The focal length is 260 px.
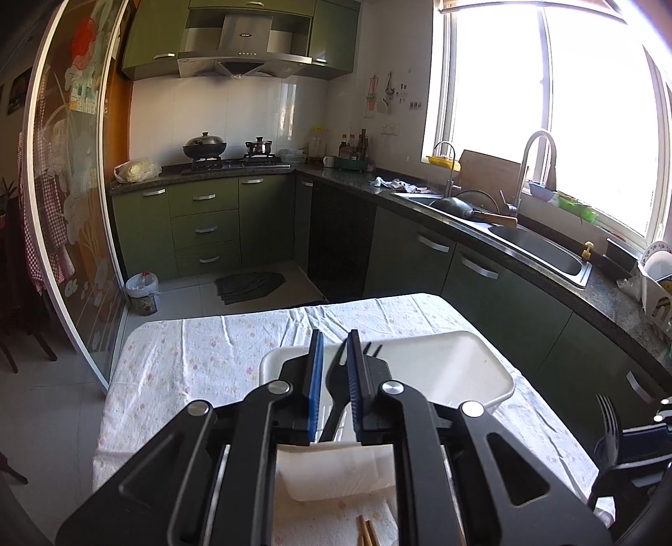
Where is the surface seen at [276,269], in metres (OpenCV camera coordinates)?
(-0.446, -0.045, 1.968)

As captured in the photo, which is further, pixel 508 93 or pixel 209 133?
pixel 209 133

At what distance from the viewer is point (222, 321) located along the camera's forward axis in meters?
0.38

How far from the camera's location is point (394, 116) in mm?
1470

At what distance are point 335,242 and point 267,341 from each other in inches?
40.92

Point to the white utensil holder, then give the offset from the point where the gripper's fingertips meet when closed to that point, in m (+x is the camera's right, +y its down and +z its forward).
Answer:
[453, 369], offset (0.076, 0.025, 0.013)

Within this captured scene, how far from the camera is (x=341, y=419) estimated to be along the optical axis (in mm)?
117

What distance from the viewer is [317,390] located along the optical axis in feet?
0.27

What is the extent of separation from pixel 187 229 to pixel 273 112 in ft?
3.95

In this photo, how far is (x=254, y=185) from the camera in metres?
1.56

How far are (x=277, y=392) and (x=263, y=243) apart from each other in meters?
1.81

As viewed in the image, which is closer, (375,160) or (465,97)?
(465,97)

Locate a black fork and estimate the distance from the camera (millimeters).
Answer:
(338, 378), 121 millimeters

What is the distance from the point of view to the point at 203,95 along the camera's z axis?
1461 mm

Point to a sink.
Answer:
(534, 247)

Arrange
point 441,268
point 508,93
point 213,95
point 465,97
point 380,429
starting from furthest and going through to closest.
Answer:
point 213,95, point 465,97, point 508,93, point 441,268, point 380,429

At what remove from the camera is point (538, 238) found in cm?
78.1

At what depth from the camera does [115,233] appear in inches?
47.22

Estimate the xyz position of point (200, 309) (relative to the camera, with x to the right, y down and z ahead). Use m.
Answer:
(-0.837, 0.214, 1.469)

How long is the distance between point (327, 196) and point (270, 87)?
129.5cm

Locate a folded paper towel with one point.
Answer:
(336,474)
